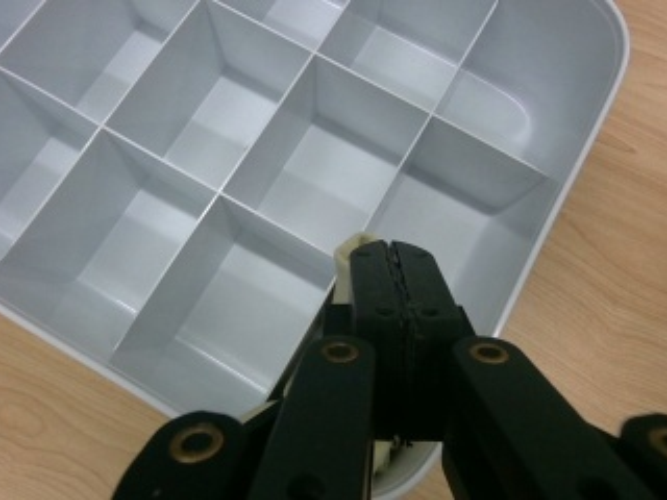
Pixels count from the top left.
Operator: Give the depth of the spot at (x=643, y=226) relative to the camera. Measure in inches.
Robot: The camera is 9.7 inches from the spot at (x=643, y=226).
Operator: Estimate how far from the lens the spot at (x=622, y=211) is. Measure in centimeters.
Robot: Estimated at 24.8 centimeters.
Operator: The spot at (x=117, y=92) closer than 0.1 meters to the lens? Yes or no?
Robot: no
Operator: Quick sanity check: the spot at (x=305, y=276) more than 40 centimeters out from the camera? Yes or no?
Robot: no
